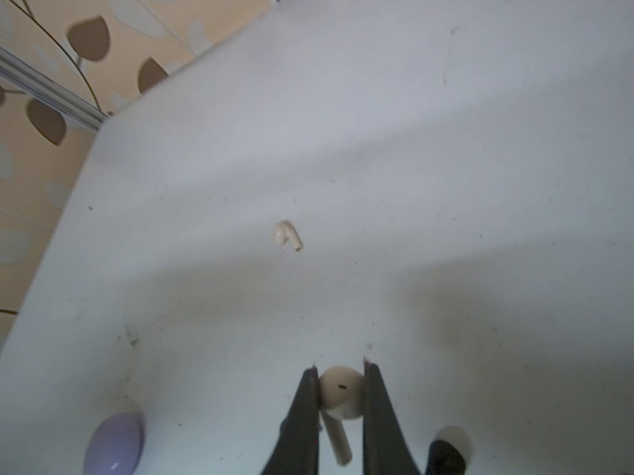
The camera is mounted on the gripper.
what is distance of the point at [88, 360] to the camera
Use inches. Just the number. 12.6
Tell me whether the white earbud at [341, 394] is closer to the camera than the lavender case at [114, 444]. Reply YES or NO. YES
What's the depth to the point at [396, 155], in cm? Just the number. 20.2
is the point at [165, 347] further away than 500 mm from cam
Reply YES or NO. NO
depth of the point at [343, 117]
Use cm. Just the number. 24.6
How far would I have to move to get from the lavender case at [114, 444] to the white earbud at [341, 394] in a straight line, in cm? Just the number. 23.7
